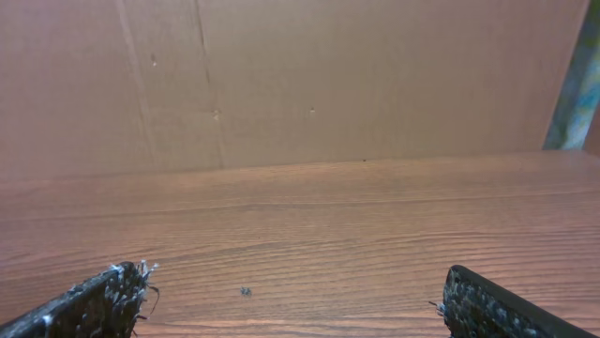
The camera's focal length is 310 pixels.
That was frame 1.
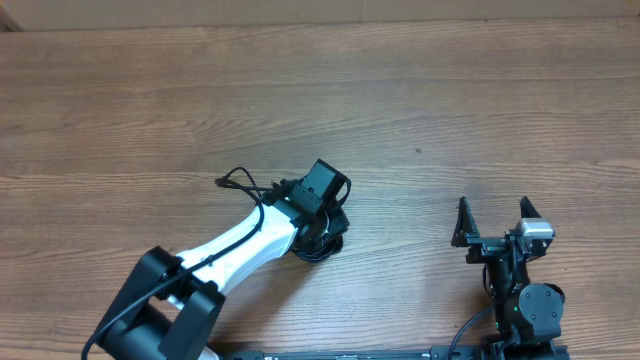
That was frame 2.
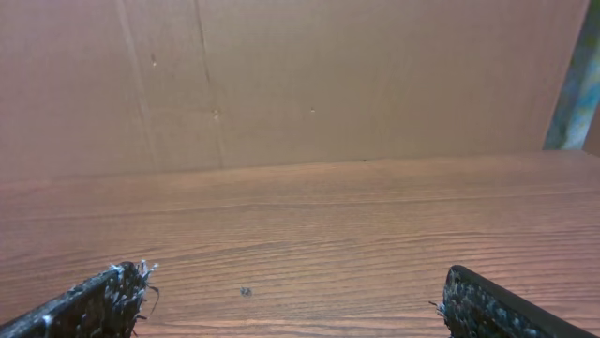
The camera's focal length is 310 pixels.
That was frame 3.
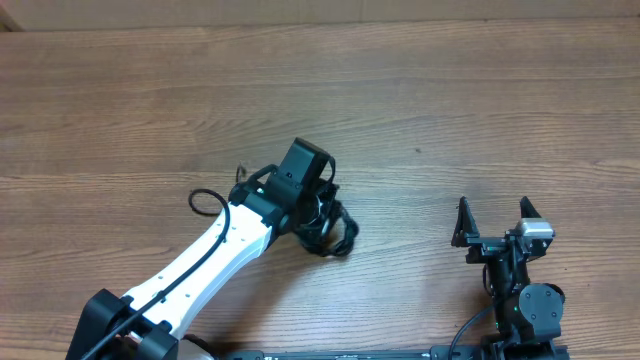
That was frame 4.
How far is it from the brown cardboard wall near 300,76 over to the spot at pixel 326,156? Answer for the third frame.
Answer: approximately 6.7 inches
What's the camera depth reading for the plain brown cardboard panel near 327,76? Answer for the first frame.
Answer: approximately 22.6 inches
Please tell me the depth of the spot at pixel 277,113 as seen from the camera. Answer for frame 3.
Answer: approximately 23.7 inches
